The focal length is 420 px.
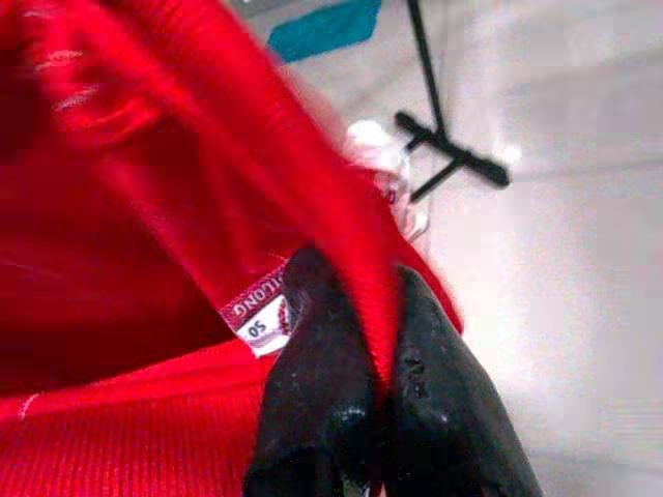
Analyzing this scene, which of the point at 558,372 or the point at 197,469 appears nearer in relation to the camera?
the point at 197,469

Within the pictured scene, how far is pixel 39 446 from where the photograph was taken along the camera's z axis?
0.313 feet

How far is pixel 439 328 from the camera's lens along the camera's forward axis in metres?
0.063

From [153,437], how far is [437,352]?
69mm

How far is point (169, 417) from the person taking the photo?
0.098 meters

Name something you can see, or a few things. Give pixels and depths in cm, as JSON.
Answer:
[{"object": "white neck label", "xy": [260, 313], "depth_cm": 11.5}]

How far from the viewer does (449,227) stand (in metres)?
0.888

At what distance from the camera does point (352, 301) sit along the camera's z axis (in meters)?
0.065

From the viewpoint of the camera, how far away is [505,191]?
884 millimetres

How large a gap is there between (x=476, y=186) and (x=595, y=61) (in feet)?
1.359

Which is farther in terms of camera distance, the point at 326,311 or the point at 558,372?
the point at 558,372

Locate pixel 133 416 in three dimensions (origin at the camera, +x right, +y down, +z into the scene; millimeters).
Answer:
(-47, 41, 101)

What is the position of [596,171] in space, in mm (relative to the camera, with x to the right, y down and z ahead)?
(539, -150, 842)

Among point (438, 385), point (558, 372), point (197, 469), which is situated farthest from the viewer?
point (558, 372)

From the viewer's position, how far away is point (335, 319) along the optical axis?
63 millimetres

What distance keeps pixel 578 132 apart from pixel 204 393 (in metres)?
1.005

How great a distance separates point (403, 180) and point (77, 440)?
86.9 centimetres

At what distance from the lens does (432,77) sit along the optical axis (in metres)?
0.857
